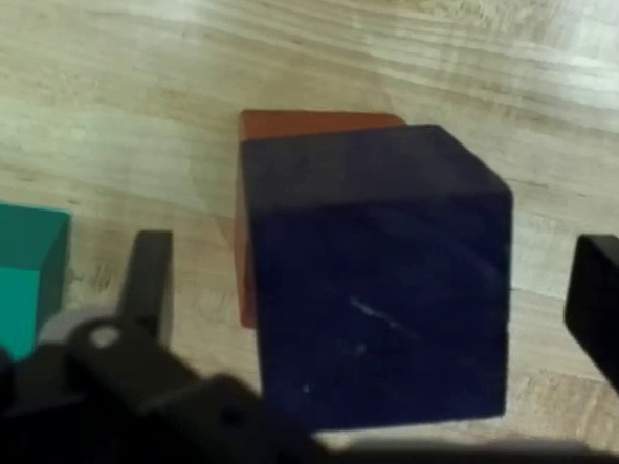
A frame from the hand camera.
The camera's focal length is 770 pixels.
What depth does the camera see the purple block at pixel (379, 294) at? [m]
roughly 0.148 meters

What depth does the camera see the spot at pixel (574, 35) at? [m]
roughly 0.238 meters

What depth does the camera see the spot at pixel (333, 40) at? [m]
roughly 0.231 meters

What depth does the camera see the spot at pixel (47, 395) at? [m]
roughly 0.108 meters

What depth does the camera see the spot at pixel (198, 268) at? [m]
roughly 0.253 meters

What depth does the camera see the spot at pixel (25, 106) at? [m]
roughly 0.227 meters

How far from the camera would you say the spot at pixel (594, 419) is? [m]
roughly 0.291 meters

